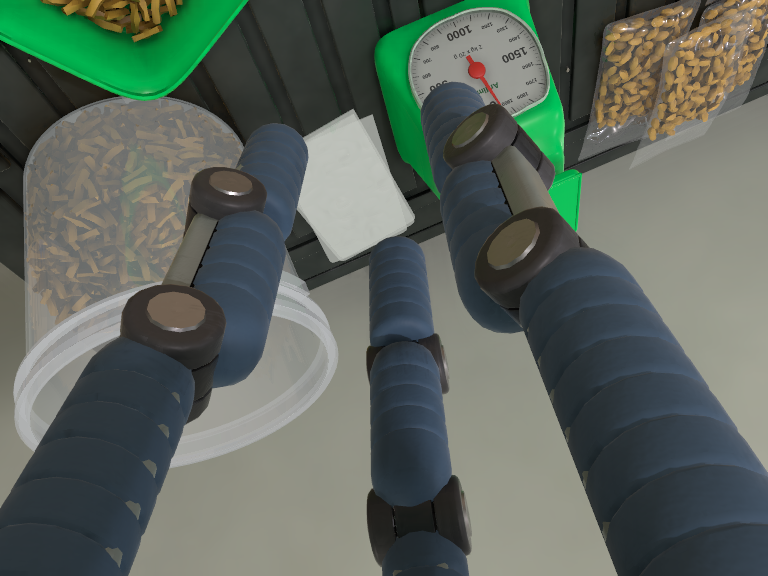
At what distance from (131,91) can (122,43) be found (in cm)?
3.4

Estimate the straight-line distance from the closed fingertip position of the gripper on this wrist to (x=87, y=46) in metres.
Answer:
0.290

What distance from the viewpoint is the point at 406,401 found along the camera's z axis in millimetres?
136

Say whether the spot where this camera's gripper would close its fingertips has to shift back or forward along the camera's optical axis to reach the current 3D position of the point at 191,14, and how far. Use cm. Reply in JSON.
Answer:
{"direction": "forward", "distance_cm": 22.1}

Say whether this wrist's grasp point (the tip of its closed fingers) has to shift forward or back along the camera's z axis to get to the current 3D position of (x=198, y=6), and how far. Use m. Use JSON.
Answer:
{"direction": "forward", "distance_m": 0.218}

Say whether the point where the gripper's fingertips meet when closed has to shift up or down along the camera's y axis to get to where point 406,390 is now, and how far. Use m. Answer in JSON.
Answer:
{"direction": "down", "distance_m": 0.043}

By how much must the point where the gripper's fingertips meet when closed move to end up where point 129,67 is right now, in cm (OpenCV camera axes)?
(-14.7, -10.7, 22.6)

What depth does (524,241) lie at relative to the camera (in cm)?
9.1

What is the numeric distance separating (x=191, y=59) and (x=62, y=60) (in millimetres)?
68

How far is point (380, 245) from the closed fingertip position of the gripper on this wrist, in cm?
2.1

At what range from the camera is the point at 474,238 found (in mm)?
104

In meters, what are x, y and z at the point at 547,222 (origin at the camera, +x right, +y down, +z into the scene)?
(0.022, -0.009, 0.091)

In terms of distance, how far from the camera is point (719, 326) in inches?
28.58

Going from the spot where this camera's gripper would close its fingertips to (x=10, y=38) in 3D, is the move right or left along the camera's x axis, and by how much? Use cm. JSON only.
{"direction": "left", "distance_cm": 18.7}

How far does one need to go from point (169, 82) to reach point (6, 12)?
3.40 inches

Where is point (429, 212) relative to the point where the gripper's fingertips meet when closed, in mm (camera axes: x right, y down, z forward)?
(47, -53, 493)

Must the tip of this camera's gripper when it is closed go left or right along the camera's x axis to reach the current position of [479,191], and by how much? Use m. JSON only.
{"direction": "right", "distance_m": 0.018}

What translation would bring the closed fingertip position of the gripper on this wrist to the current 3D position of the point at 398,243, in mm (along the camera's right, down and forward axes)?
(6, 9, 17)

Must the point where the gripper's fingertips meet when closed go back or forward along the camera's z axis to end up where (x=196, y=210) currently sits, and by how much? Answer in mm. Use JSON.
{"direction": "back", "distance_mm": 35}

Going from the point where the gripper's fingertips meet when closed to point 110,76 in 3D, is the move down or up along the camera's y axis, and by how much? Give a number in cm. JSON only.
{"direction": "up", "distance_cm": 9.8}
